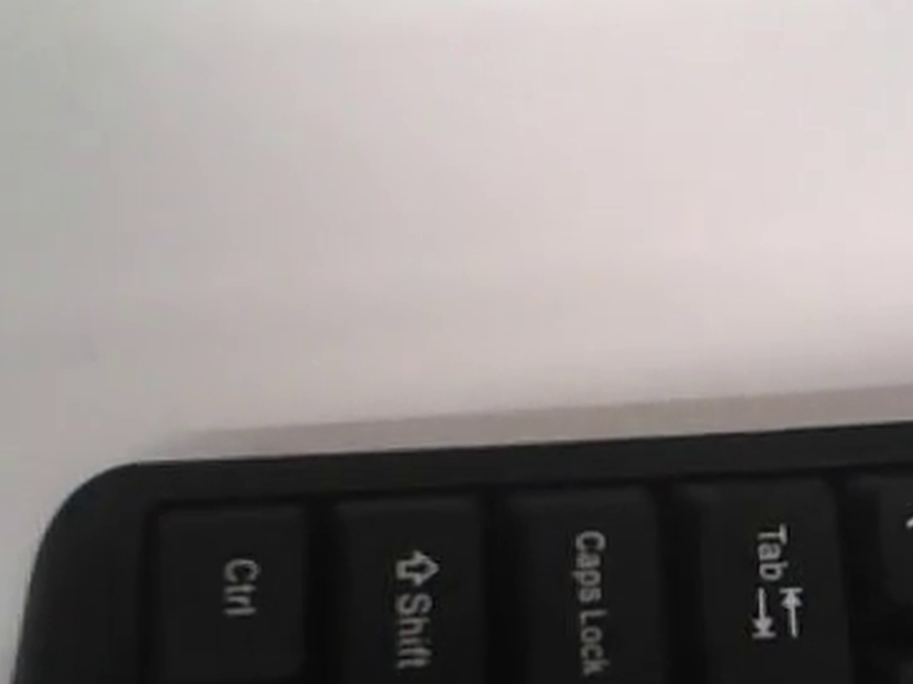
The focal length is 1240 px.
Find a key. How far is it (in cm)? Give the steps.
Pixel: (227, 567)
Edge pixels: (157, 603), (305, 603)
Size in pixels = 305 - 157 = 148 px
Physical size ≈ 1.6 cm
Depth = focal length × physical size / size in pixels = 1240 × 1.6 / 148 = 13.4 cm
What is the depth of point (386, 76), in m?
0.163
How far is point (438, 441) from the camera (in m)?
0.151
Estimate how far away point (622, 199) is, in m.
0.158
